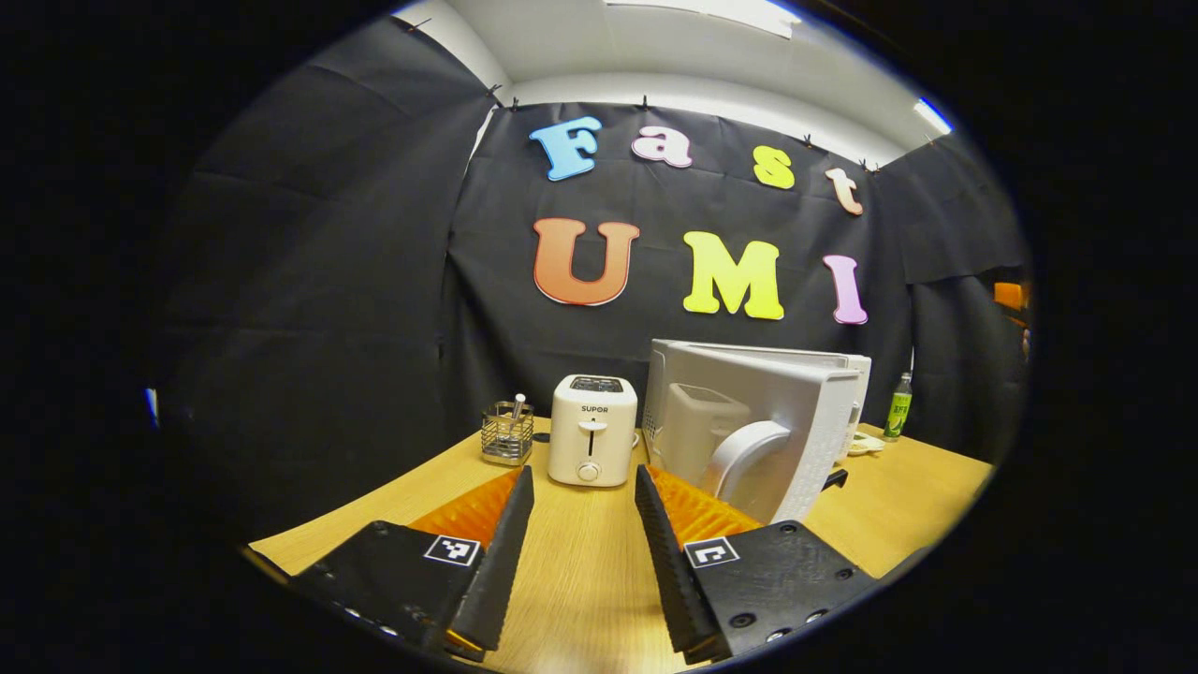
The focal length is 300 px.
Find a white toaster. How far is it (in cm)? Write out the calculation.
Location: (592, 433)
Endpoints: (551, 428), (634, 433)
Apparent span = √((634 - 551)² + (433 - 428)²) = 83 px
Physical span ≈ 11.4 cm
Depth = focal length × physical span / apparent span = 300 × 11.4 / 83 = 41.2 cm
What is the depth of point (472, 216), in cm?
77.9
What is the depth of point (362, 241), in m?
0.496
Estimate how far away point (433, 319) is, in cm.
72.7
